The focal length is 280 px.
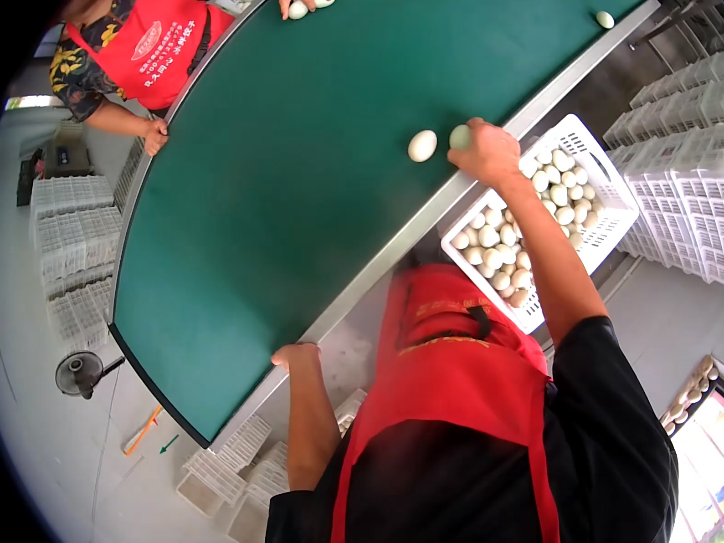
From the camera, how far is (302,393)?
0.45 m

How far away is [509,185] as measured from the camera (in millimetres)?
345

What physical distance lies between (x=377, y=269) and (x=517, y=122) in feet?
1.26

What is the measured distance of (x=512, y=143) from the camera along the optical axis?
1.138 feet

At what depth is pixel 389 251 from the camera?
1.655ft

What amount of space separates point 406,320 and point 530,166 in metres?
0.50

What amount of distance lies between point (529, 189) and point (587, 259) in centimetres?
38.2

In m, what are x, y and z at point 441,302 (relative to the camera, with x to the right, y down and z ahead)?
(0.167, 0.065, 0.571)

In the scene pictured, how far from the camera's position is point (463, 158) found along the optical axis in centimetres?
39.7

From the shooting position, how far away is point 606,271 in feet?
3.44

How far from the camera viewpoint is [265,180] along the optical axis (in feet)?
1.94

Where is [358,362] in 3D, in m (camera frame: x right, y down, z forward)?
(-0.029, 0.540, 1.612)

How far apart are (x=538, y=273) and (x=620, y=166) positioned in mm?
891

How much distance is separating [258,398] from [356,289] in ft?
1.48

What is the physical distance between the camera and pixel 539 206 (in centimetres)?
32.8

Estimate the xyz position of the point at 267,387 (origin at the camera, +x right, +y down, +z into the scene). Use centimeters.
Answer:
(-25.7, 30.3, 66.6)

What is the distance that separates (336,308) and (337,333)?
970mm

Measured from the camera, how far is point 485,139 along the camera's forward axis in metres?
0.35
